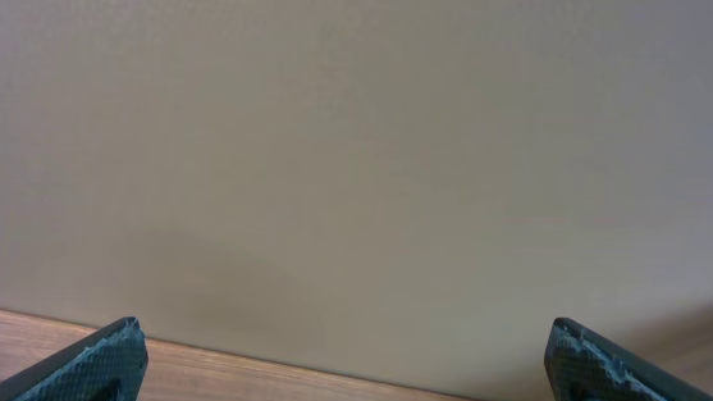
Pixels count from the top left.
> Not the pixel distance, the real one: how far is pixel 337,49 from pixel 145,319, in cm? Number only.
46
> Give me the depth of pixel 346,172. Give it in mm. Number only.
452
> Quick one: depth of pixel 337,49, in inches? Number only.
14
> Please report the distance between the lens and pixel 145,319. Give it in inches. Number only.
23
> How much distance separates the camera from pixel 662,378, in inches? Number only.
3
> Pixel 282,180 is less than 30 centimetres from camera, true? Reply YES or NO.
NO
